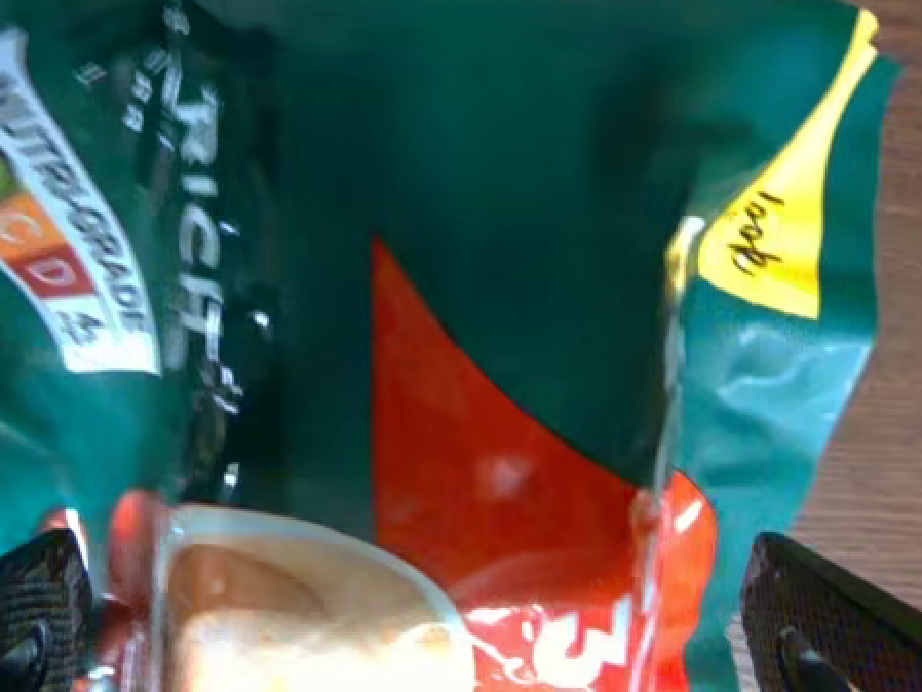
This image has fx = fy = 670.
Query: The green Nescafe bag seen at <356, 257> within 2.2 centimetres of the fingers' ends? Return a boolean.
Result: false
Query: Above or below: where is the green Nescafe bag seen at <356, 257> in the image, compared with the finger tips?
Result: above
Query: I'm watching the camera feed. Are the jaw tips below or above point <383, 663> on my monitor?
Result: above
